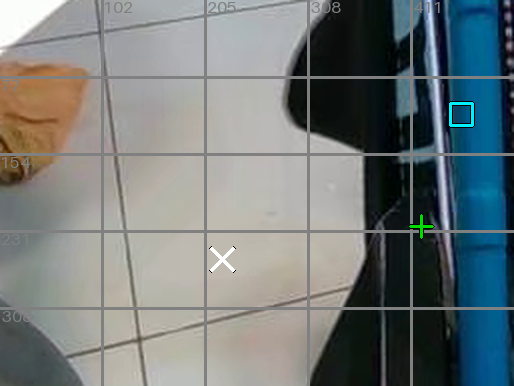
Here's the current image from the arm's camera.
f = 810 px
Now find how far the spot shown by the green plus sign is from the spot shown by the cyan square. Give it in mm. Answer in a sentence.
distance from the spot shown by the cyan square to the spot shown by the green plus sign is roughly 21 millimeters
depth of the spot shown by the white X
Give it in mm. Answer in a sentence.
The distance between the lens and the spot shown by the white X is 1070 millimeters.
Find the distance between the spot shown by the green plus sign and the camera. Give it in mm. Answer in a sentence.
Looking through the camera, the spot shown by the green plus sign is about 90 millimeters away.
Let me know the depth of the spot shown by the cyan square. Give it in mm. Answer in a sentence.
From the lens, the spot shown by the cyan square is about 71 millimeters away.
